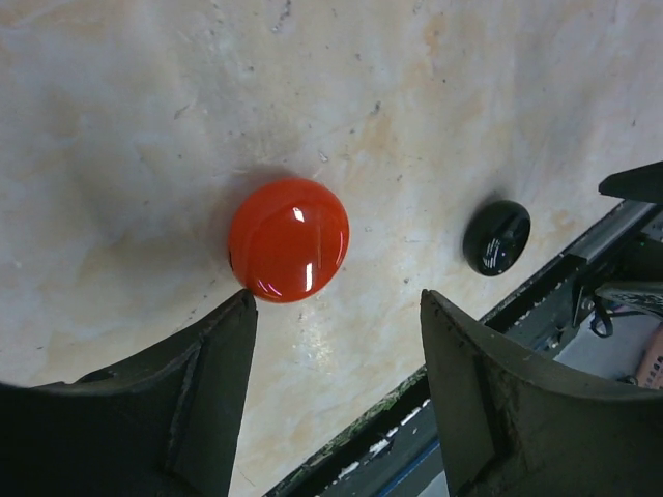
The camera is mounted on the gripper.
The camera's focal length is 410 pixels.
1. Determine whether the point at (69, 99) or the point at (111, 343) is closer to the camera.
The point at (69, 99) is closest.
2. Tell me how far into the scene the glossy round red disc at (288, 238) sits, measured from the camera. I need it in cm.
Looks like 14.2 cm.
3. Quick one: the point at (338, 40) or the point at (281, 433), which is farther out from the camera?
The point at (281, 433) is the farther one.
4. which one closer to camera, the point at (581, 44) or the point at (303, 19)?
The point at (303, 19) is closer.
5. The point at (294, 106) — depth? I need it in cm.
Looks like 14.6 cm.
